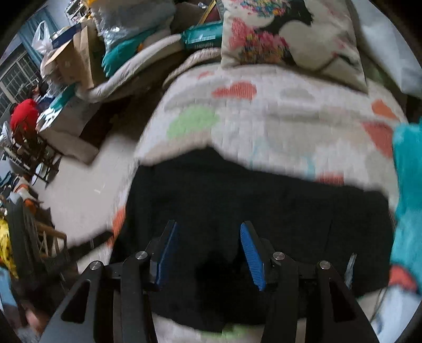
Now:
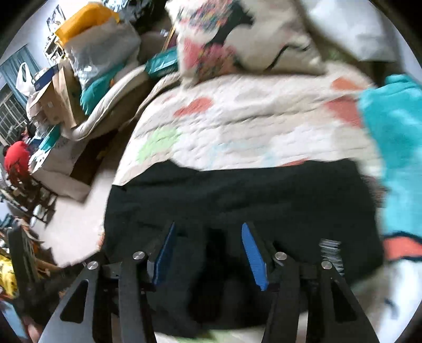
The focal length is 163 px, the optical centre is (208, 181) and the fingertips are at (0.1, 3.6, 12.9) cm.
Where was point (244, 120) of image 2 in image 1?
[289, 118]
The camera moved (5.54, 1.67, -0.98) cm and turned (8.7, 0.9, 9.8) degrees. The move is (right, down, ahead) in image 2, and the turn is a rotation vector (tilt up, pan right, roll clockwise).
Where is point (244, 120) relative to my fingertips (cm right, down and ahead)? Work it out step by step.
Same point in image 1: (289, 118)
Lens distortion: too large to triangulate
Estimated depth ≈ 27.1 cm
Right of the camera ≈ 6.4 cm
Down from the camera ≈ -10.9 cm
From the fingertips = (right, down, depth) - fingertips = (6.4, -10.9, 27.1) - (0.1, 3.6, 12.9) = (6.3, -14.5, 14.2) cm
Would the fingertips close on that exact spot? no
